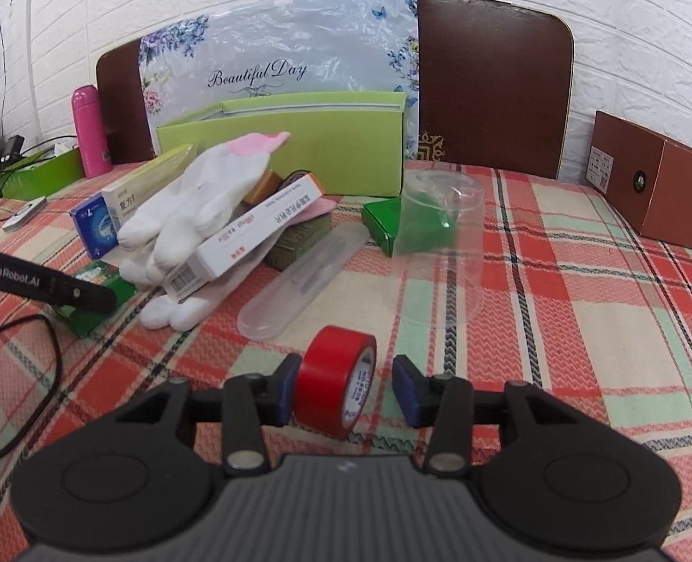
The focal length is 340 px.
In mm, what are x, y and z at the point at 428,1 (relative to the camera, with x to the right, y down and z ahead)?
(108, -363, 327)

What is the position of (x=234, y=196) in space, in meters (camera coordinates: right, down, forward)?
(-0.067, -0.051, 0.196)

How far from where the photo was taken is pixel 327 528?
41mm

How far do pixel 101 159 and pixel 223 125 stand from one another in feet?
1.446

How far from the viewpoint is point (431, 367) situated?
0.577 feet

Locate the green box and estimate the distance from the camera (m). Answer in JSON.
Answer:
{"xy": [120, 290], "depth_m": 0.211}

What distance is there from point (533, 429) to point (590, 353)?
15.8 centimetres

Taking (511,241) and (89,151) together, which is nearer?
(511,241)

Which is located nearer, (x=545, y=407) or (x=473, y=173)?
(x=545, y=407)

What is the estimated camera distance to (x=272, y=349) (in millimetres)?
188

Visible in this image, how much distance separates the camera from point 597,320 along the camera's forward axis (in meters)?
0.193

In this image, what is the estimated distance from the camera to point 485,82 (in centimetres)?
37.2

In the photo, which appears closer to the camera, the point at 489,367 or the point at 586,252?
the point at 489,367

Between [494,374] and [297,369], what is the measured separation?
0.364ft

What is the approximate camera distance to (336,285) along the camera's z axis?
0.766 feet

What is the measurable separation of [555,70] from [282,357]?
1.549 ft

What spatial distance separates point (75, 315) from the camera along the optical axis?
181mm

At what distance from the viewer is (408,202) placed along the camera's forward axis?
0.174m
